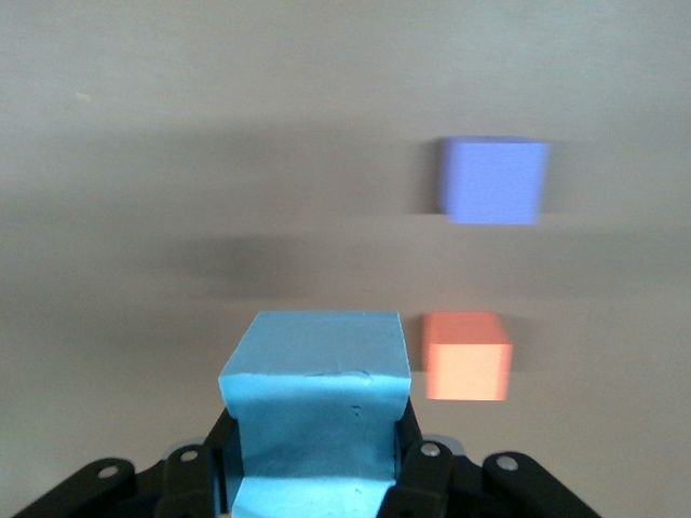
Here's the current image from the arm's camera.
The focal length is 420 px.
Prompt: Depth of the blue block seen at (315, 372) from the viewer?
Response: 14.0 cm

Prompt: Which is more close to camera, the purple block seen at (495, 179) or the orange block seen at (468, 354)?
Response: The purple block

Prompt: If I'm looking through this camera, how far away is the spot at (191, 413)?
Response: 48.7 cm

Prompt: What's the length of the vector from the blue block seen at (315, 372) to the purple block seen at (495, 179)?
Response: 22.8 cm

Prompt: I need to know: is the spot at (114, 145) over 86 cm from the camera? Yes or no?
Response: No

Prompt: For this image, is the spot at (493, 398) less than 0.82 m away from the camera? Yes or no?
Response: Yes

